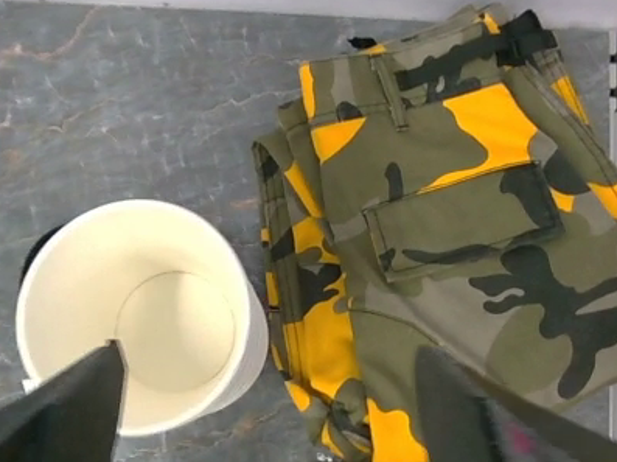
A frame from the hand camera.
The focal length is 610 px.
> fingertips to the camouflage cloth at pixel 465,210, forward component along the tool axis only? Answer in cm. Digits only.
23.1
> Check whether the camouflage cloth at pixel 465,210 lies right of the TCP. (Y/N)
Y
